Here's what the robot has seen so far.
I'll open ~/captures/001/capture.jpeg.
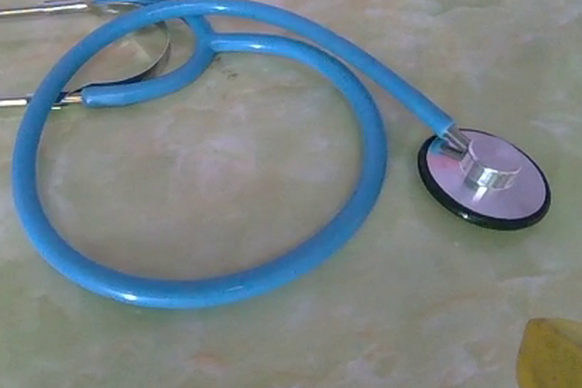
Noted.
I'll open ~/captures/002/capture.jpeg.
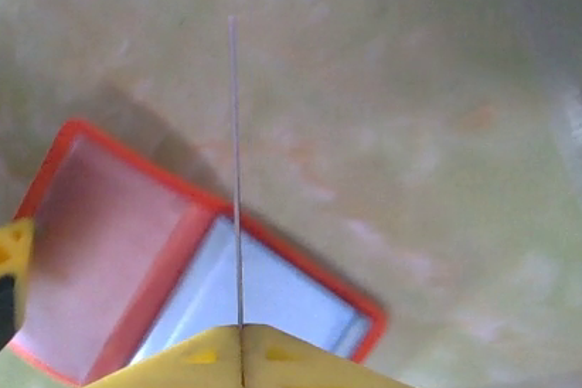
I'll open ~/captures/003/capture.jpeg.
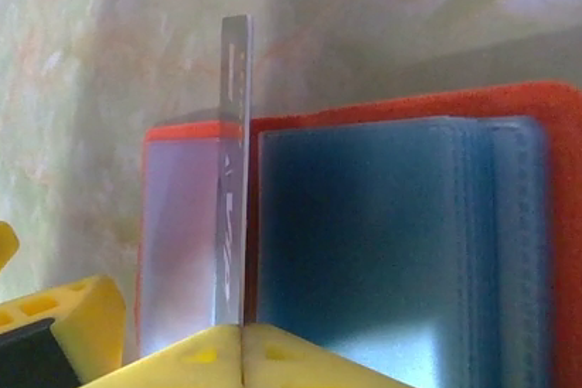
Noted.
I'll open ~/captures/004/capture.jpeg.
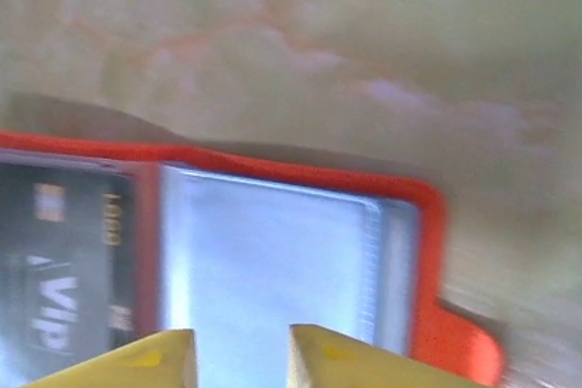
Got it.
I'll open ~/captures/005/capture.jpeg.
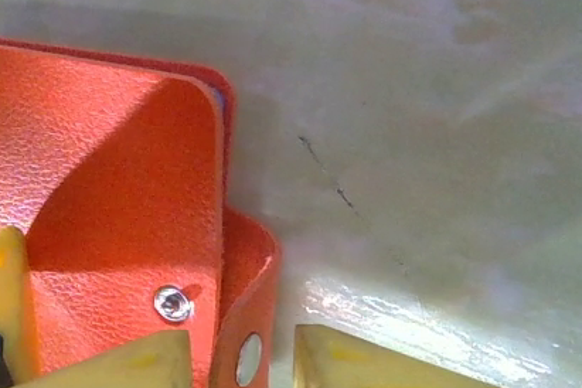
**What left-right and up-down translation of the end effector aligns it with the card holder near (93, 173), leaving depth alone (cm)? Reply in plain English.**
The planar move that aligns the end effector with the card holder near (93, 173) is 3.1 cm to the left and 1.7 cm up.

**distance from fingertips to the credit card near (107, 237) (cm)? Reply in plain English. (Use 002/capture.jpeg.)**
The separation between the fingertips and the credit card near (107, 237) measures 15.2 cm.

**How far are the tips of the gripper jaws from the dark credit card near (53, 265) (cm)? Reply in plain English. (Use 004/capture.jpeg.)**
The distance separating the dark credit card near (53, 265) from the fingertips is 9.3 cm.

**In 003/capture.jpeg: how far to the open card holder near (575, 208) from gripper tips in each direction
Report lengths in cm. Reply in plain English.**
Measured from the fingertips in the gripper frame, the open card holder near (575, 208) lies 4.8 cm to the right, 3.0 cm up and 0.2 cm back.

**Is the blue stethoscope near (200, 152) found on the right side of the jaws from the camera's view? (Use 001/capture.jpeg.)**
No.

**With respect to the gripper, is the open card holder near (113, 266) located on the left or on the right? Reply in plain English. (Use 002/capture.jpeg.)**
To line up with the open card holder near (113, 266), the gripper must shift left.

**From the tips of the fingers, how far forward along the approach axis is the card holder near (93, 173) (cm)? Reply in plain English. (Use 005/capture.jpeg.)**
Ignoring sideways offset, the card holder near (93, 173) is ahead of the fingertips along the gripper's pointing direction by 3.3 cm.

